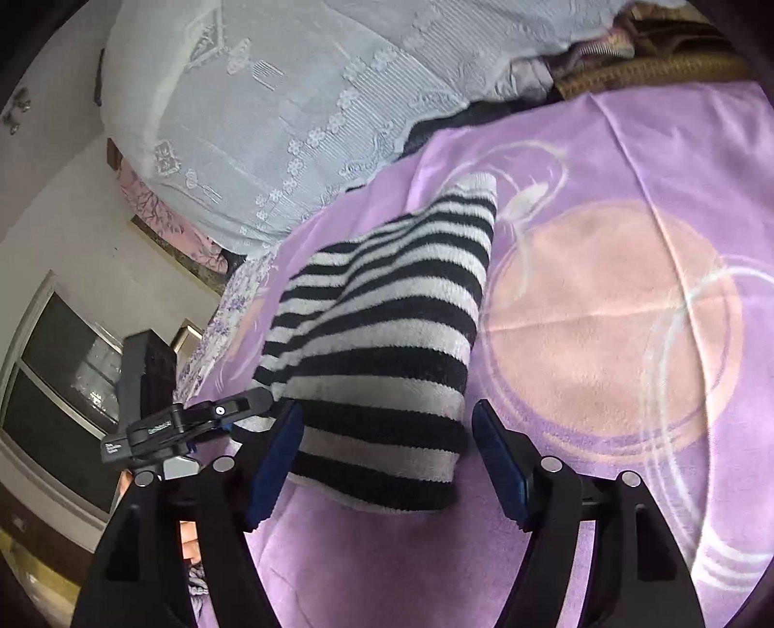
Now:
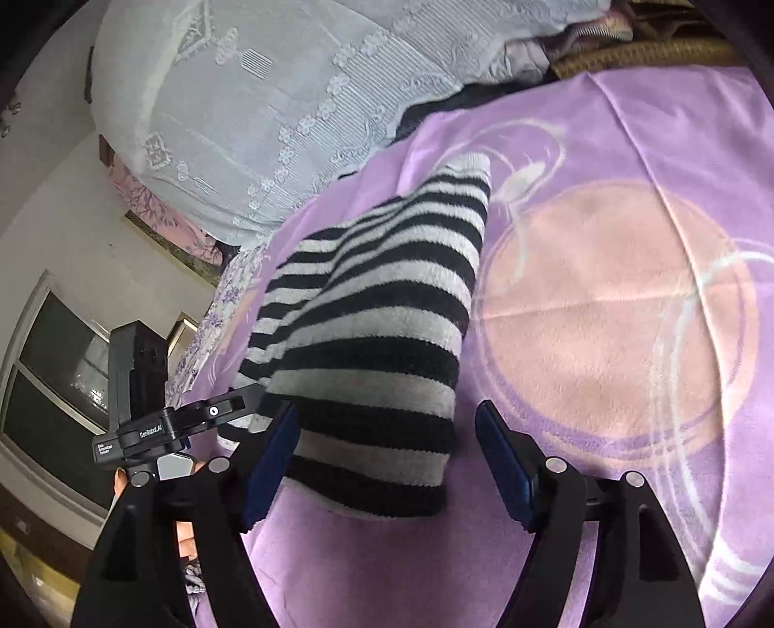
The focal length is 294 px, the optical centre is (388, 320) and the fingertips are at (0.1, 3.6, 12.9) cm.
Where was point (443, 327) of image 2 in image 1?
[454, 339]
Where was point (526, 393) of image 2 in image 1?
[528, 399]
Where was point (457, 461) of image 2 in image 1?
[467, 459]
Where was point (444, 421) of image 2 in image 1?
[454, 423]
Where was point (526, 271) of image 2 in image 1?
[529, 288]
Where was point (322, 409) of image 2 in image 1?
[341, 412]
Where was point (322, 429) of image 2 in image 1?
[341, 431]
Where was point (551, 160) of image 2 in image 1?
[554, 180]
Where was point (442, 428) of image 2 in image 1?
[452, 429]
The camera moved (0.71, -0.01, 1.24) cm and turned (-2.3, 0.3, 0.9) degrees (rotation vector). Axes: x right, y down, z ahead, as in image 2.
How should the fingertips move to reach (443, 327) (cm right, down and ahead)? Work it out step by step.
Same point in image 1: (454, 339)
Lens distortion: small
With the camera's turn undone = (454, 339) rotated by (2.3, -0.3, -0.9) degrees = (452, 326)
Disparity in x = 452 - 443 = 9 px, too small to triangulate
Depth ≈ 12.9 cm
Right of the camera = (x - centre x) × depth / focal length = (443 - 388) × 12.9 / 294 = 2.4 cm
Down from the camera = (y - centre y) × depth / focal length = (327 - 320) × 12.9 / 294 = 0.3 cm
From the fingertips = (right, down, depth) - fingertips = (2.4, 0.3, 12.9) - (0.1, 3.6, 12.9) = (2.3, -3.3, 0.0) cm
Is that point where the fingertips would close? no
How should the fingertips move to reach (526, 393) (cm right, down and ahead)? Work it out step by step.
Same point in image 1: (528, 399)
Lens distortion: too large to triangulate
Depth ≈ 11.3 cm
Right of the camera ≈ 5.9 cm
Down from the camera ≈ 3.2 cm
From the fingertips = (right, down, depth) - fingertips = (5.9, 3.2, 11.3) - (0.1, 3.6, 12.9) = (5.8, -0.4, -1.6) cm
Is that point where the fingertips would close? no
